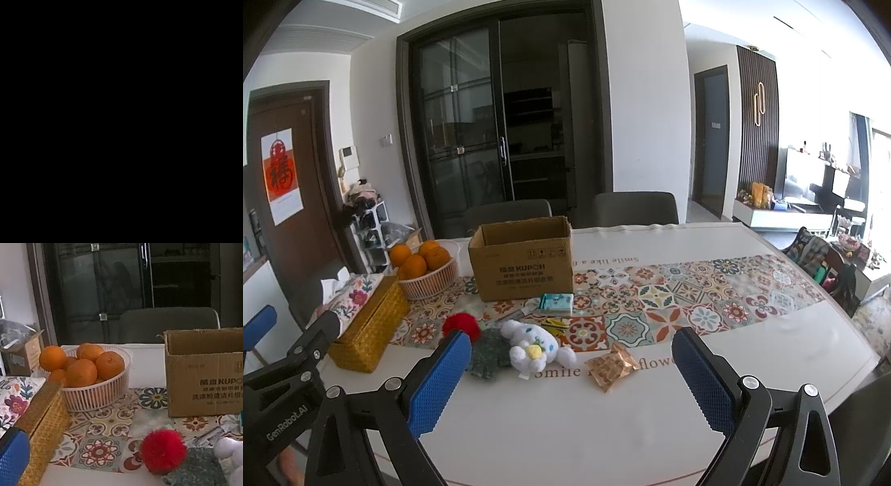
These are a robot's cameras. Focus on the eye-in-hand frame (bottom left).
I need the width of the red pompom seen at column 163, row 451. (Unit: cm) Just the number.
7.5
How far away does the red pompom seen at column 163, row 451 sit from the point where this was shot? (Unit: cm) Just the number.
41.8
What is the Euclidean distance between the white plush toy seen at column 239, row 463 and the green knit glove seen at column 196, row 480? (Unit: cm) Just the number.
7.2
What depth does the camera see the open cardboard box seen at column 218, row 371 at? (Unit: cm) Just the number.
53.1
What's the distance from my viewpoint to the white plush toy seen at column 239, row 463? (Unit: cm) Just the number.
38.8
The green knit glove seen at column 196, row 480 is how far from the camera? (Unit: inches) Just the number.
15.3
